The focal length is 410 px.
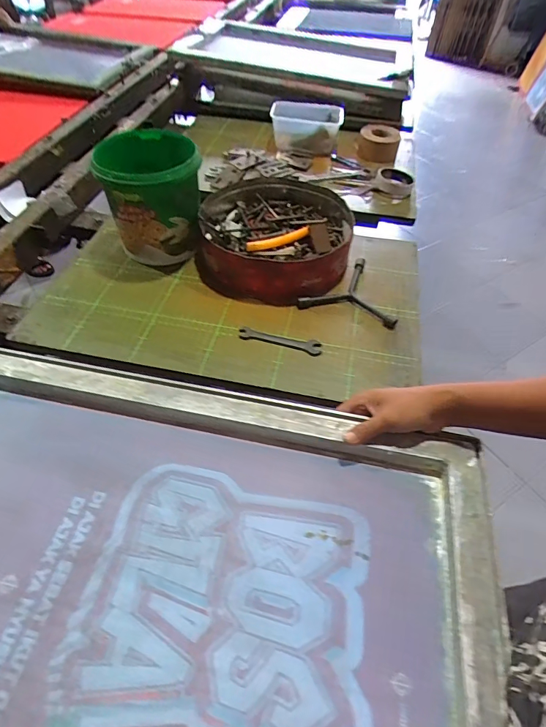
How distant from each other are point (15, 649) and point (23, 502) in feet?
0.44

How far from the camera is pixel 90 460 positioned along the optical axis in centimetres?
46.9

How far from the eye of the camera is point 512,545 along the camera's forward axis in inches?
55.95

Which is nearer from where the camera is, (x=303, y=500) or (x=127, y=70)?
(x=303, y=500)

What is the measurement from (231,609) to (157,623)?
0.07 meters

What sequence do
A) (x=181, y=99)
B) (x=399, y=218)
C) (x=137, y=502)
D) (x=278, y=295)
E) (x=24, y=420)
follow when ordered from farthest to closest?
(x=181, y=99) → (x=399, y=218) → (x=278, y=295) → (x=24, y=420) → (x=137, y=502)

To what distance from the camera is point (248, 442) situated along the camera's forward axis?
49.5 cm

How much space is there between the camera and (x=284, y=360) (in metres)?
0.59

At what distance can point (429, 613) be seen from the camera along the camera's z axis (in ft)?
1.28

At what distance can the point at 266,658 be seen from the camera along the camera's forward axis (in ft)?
1.19

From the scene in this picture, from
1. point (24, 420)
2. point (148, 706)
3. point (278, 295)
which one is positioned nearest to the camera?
point (148, 706)

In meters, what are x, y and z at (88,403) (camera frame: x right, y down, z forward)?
(-0.232, 0.050, 0.517)

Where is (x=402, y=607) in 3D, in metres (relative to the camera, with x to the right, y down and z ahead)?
(0.124, 0.233, 0.391)

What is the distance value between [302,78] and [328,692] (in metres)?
1.22

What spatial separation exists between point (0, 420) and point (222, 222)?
48.0 cm

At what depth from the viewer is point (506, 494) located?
1445 mm

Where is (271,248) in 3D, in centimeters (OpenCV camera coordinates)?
(-0.3, -19.7, 70.0)

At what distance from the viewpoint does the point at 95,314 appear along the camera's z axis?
631 millimetres

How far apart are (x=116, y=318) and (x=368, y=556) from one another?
1.574 feet

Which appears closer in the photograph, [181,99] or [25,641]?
[25,641]

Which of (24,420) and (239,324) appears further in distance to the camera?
(239,324)

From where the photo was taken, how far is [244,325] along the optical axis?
620mm

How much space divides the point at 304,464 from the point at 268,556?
11.0 centimetres
